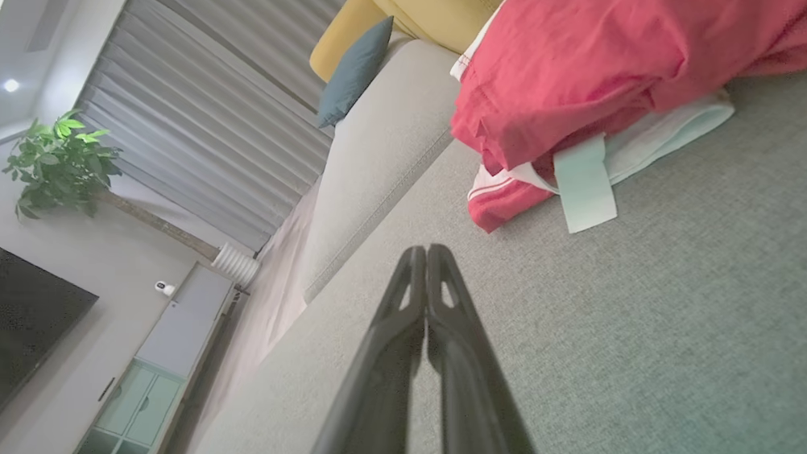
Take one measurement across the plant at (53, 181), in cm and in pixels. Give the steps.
True span ≈ 76.2 cm
Opposite edges: (29, 218), (87, 131)
Span in pixels = sqrt((87 - 29)^2 + (218 - 131)^2) = 105 px
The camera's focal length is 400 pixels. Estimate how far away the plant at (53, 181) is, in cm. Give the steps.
Distance from the camera = focal length * true span / span in pixels = 400 * 76.2 / 105 = 290.3 cm
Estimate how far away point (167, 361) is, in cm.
236.7
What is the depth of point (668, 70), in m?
0.16
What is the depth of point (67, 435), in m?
2.00
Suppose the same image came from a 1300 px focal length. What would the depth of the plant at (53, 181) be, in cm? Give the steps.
Distance from the camera = focal length * true span / span in pixels = 1300 * 76.2 / 105 = 943.4 cm
